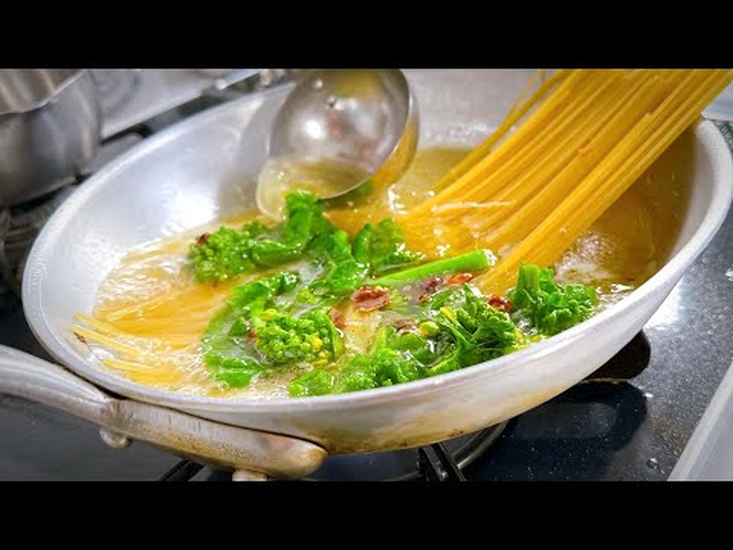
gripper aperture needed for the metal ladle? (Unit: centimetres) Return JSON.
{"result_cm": 6.8}
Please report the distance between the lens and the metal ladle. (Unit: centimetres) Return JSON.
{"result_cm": 45.6}
